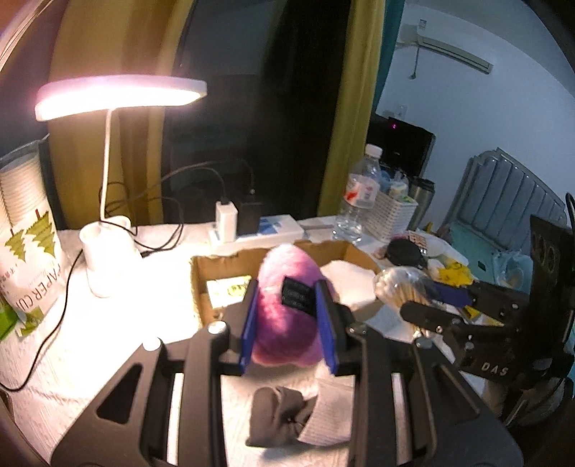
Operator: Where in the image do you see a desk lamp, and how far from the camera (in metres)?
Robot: (119,96), 0.108 m
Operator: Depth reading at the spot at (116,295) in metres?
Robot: 0.242
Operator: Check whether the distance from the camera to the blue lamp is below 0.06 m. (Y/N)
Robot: Not in frame
